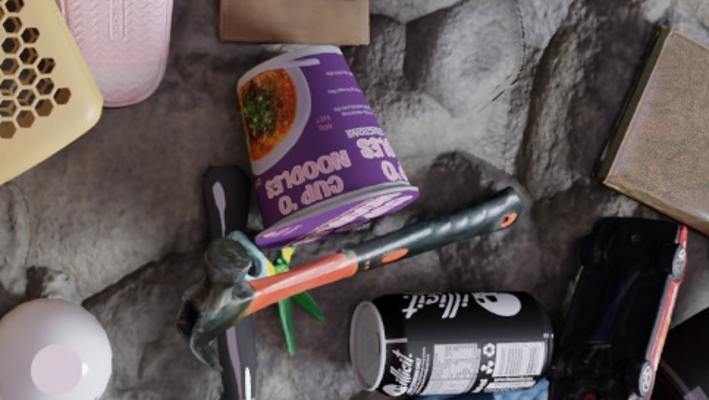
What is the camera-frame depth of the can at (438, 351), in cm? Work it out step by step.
Edge pixels: (349, 344), (552, 338)
Real span parallel to the image plane ≈ 16.2 cm
Span in pixels = √((552 - 349)² + (344 - 338)²) = 203 px
Focal length ≈ 1350 px
Depth = focal length × real span / span in pixels = 1350 × 16.2 / 203 = 107.7 cm
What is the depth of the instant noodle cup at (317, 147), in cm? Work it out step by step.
Edge pixels: (264, 60), (349, 230)
Real span parallel to the image plane ≈ 13.9 cm
Span in pixels = √((349 - 264)² + (230 - 60)²) = 190 px
Depth = focal length × real span / span in pixels = 1350 × 13.9 / 190 = 98.8 cm
